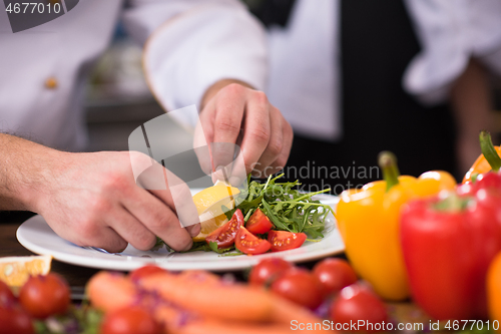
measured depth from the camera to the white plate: 0.590 meters
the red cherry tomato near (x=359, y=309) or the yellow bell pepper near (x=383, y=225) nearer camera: the red cherry tomato
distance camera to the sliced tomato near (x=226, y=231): 0.632 meters
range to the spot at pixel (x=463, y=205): 0.417 meters
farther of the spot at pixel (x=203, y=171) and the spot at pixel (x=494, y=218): the spot at pixel (x=203, y=171)
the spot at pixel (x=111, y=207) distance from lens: 0.555 meters
